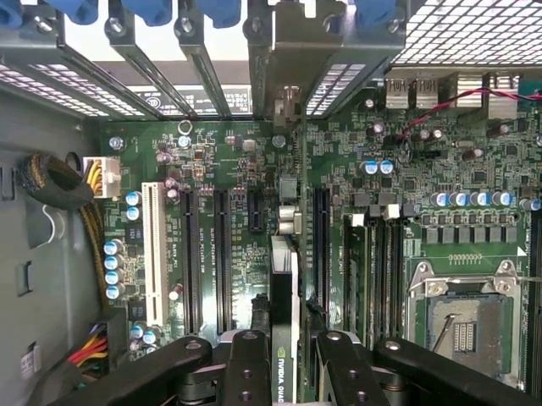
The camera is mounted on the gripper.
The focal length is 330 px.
The distance from the camera to the gpu at 284,288 is 13.4 cm.
In this photo, of the motherboard at 229,255 and the surface at 61,64, the one closer to the camera is the surface at 61,64.
Comparing the surface at 284,260 with the surface at 224,41, the nearer to the camera is the surface at 224,41.
